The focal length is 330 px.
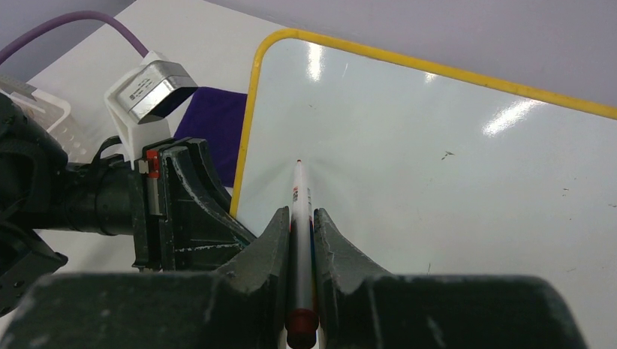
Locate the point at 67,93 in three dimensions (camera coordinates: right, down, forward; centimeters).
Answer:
(-37.8, -12.7, 50.2)

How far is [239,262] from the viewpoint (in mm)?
85

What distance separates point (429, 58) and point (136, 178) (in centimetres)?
50.3

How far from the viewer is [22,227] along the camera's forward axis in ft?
0.752

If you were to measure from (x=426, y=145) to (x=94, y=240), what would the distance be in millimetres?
386

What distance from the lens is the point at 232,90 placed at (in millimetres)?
516

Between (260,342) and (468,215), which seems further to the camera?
(468,215)

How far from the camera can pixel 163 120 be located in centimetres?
24.2

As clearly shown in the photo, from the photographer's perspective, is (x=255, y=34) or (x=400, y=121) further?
(x=255, y=34)

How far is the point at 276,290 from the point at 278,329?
1.2cm

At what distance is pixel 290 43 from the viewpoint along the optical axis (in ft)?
0.698

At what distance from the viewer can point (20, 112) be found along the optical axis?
19.8 centimetres

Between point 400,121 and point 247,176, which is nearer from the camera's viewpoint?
point 400,121

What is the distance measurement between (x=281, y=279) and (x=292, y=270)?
0.064 feet

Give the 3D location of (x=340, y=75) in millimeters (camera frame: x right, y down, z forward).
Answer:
(21, -64, 211)

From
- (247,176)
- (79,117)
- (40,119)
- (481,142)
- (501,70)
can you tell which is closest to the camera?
(481,142)

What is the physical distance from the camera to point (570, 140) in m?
0.176

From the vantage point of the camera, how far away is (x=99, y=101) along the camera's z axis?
1.626 feet

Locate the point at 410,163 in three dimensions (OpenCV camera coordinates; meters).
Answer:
(0.066, -0.007, 0.212)

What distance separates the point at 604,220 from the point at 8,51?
0.465 meters

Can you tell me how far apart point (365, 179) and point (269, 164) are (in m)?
0.073

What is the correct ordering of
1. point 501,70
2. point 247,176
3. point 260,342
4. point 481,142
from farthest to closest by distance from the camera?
point 501,70, point 247,176, point 481,142, point 260,342

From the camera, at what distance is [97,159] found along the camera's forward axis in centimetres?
23.5
